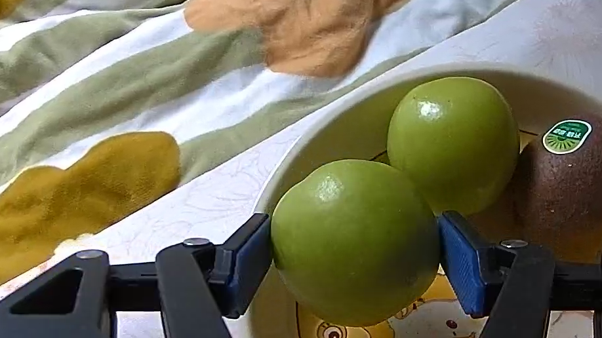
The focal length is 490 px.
Which side should I shove the kiwi from, left or right, so it slides out of the frame across the closer side edge? left
In the camera image, is it false that the kiwi isn't on the green apple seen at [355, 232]'s right? yes
